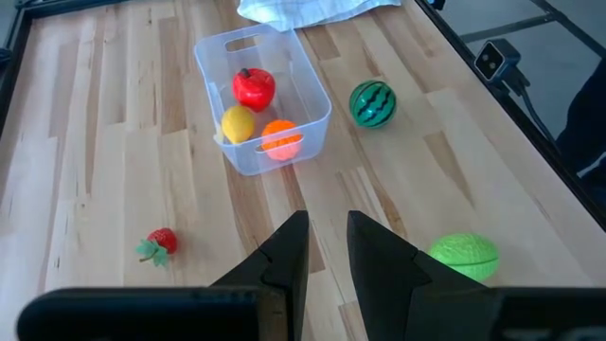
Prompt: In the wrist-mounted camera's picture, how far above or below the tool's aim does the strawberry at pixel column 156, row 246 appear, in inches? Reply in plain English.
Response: 5.2 in down.

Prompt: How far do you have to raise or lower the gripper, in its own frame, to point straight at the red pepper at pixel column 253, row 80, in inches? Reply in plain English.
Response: About 1.3 in up.

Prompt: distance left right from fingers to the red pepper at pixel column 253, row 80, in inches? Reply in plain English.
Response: It comes to 3.2 in to the left.

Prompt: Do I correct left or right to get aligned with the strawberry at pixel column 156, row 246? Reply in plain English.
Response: Hmm, left.

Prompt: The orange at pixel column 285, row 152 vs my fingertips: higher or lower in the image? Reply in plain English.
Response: In the image, the orange at pixel column 285, row 152 appears higher than the fingertips.

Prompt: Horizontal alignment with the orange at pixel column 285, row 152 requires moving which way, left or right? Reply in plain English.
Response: The answer is left.

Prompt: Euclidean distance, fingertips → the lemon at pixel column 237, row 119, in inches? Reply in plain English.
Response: Distance is 12.1 in.

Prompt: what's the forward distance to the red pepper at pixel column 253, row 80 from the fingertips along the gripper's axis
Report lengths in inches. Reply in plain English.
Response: 13.1 in ahead.

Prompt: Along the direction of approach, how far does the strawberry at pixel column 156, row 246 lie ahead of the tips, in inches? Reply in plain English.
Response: The strawberry at pixel column 156, row 246 is 7.4 in ahead.

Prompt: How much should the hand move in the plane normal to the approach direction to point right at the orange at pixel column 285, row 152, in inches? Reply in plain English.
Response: It's 1.4 in to the left and 1.9 in down in the gripper's frame.

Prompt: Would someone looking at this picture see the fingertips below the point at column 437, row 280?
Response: No.

